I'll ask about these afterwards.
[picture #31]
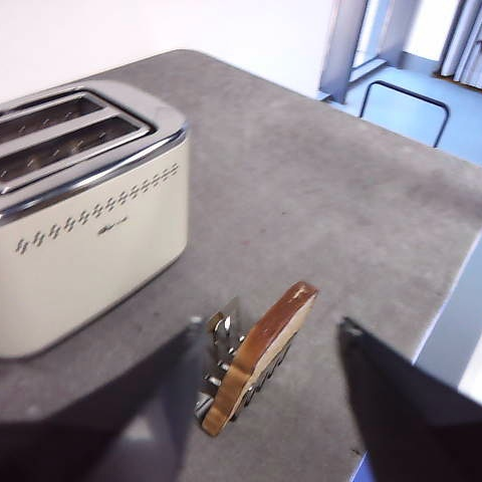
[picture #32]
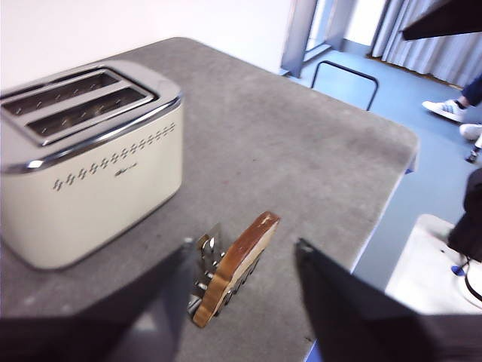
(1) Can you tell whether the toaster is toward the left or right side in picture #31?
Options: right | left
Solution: left
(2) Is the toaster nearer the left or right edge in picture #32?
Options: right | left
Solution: left
